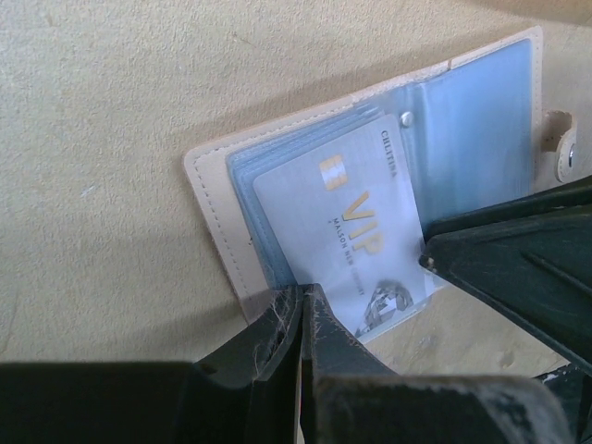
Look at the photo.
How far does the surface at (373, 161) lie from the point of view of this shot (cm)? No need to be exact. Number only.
15
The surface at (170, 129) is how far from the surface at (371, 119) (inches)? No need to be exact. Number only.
3
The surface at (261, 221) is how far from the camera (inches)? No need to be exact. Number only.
5
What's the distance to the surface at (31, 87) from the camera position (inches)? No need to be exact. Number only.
4
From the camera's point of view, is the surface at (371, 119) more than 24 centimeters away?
No.
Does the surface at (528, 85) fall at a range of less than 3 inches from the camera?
No.
